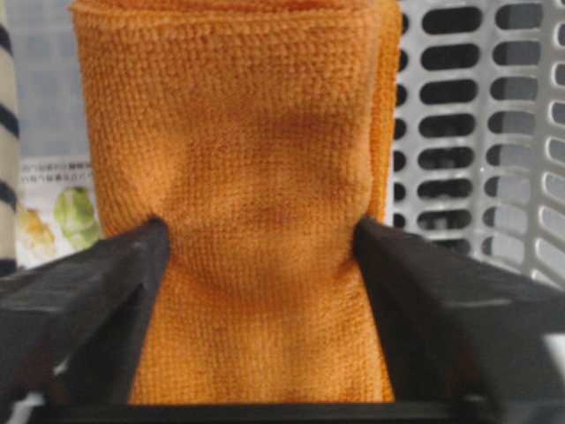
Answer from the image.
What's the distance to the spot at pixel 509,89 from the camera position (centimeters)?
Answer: About 25.2 centimeters.
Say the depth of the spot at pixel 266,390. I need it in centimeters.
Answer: About 16.6 centimeters.
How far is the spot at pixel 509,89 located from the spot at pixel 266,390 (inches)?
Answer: About 6.9 inches.
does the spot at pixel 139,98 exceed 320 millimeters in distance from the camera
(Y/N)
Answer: N.
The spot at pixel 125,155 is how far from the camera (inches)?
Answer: About 5.8 inches.
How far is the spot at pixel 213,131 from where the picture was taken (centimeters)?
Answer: About 15.0 centimeters.
